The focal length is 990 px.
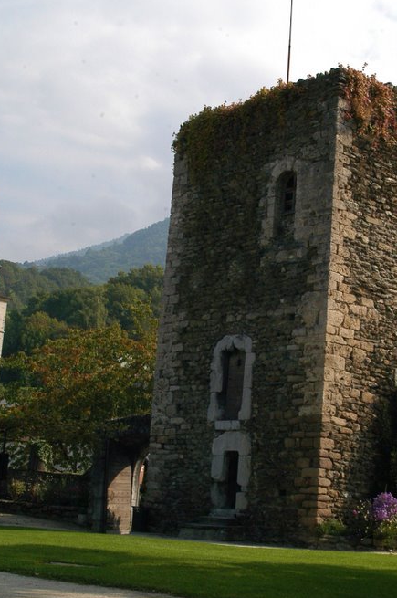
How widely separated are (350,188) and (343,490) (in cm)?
575

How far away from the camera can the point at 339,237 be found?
18.9 metres

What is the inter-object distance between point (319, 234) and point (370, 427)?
149 inches

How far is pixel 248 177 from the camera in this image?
20866 millimetres

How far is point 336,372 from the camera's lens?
1837 cm

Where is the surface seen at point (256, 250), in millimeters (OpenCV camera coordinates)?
(1192, -988, 20139)

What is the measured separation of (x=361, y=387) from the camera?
18.8 meters

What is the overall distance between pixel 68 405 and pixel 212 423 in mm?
10684

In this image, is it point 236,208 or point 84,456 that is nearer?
point 236,208

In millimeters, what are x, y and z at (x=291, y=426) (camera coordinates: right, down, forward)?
(1733, 2371, 18515)

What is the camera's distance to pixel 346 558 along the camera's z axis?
14045 mm

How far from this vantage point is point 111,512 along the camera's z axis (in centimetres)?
2090

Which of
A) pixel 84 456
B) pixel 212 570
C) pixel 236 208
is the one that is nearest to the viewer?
pixel 212 570

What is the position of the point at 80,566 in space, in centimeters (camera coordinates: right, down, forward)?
(-122, 278, 1052)

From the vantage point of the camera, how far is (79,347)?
1362 inches

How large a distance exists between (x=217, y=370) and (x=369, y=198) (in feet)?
15.2

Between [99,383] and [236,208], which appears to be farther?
[99,383]

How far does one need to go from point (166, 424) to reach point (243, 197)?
16.8ft

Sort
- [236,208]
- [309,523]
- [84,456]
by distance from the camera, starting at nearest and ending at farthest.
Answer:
[309,523] → [236,208] → [84,456]

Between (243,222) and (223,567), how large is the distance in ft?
34.3

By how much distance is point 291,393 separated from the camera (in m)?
18.7

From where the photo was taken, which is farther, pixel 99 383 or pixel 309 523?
pixel 99 383

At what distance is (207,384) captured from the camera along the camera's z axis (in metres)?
20.6
